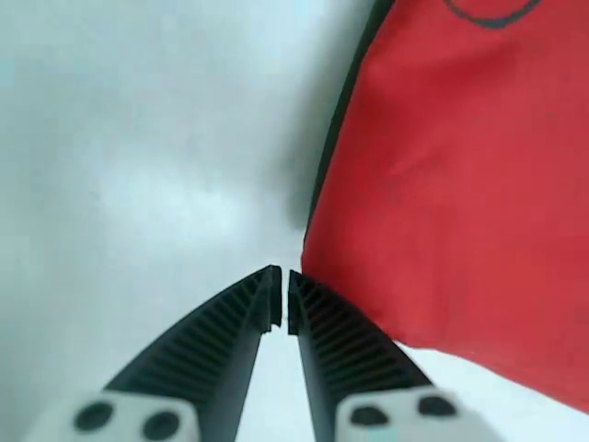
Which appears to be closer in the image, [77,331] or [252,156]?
[252,156]

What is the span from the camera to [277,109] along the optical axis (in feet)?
0.436

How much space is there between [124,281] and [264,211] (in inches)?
2.57

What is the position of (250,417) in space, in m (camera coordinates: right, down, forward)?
(-0.025, 0.092, 0.196)

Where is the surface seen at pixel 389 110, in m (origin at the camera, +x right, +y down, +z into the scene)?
(0.023, -0.029, 0.110)

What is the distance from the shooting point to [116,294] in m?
0.168

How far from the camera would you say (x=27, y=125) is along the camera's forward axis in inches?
5.50

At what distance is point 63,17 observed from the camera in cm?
12.5

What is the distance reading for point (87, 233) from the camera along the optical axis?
15.7 centimetres

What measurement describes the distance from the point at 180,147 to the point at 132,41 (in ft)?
0.113

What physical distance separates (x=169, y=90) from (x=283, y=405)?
14.3 cm

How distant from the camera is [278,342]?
174mm

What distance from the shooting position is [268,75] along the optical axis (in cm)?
12.9

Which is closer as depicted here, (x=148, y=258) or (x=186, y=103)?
(x=186, y=103)

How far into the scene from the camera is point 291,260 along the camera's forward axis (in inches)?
6.16

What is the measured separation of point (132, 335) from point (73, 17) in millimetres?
122

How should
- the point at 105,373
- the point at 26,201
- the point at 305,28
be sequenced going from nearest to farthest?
1. the point at 305,28
2. the point at 26,201
3. the point at 105,373

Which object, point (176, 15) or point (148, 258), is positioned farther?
point (148, 258)

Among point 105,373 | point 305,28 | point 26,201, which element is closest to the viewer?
point 305,28

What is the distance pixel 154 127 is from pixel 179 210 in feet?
0.099

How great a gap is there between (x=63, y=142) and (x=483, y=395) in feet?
0.636

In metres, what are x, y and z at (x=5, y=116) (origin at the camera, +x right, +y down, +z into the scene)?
(-0.100, -0.035, 0.139)

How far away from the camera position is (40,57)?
13.0 centimetres
